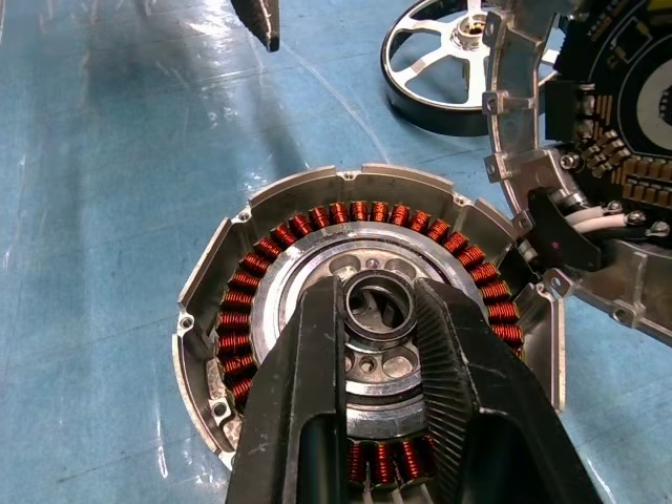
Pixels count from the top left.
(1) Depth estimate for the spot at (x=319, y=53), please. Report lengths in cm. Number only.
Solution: 21.0
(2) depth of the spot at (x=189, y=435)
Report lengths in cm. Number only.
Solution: 11.3
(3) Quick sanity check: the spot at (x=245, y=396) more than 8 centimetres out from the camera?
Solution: yes
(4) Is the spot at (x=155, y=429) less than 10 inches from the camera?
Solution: yes
